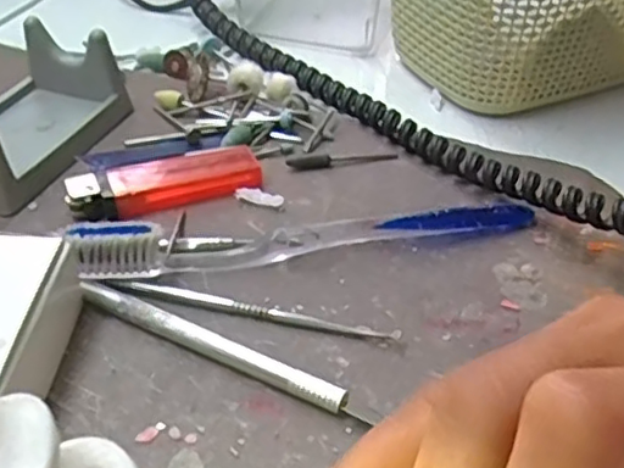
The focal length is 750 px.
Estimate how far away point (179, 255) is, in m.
0.280
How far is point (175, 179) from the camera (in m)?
0.312
